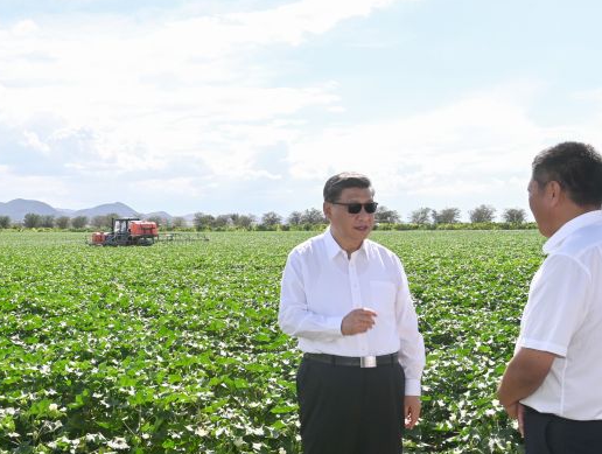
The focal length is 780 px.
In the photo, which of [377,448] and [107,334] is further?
[107,334]

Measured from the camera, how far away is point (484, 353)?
7970 mm

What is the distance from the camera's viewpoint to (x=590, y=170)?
2795 mm

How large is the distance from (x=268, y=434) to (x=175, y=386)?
1.09m

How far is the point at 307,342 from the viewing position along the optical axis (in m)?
3.81

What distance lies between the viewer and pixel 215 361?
7919 mm

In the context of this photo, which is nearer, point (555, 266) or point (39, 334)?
point (555, 266)

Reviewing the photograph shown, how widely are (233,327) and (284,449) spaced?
5385 millimetres

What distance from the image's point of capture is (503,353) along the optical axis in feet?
25.9

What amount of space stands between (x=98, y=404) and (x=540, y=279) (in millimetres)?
4333

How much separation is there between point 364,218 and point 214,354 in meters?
5.21

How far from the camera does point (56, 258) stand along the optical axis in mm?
31863

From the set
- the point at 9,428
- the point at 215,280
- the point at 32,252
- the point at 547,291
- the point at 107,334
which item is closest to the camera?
the point at 547,291

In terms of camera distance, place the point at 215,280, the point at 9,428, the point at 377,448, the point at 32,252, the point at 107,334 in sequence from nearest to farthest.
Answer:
the point at 377,448, the point at 9,428, the point at 107,334, the point at 215,280, the point at 32,252

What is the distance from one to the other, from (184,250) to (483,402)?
35694 mm

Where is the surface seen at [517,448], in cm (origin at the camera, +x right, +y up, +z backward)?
(150, -154, -523)

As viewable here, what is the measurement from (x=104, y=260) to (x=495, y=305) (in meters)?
20.9

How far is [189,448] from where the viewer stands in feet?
17.2

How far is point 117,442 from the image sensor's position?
17.1ft

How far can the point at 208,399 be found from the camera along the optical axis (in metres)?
6.29

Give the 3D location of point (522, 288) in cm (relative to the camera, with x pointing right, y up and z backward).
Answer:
(417, -116, -1441)

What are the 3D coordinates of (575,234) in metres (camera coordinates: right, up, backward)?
(0.99, -0.02, -2.75)

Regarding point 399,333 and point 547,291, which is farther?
point 399,333
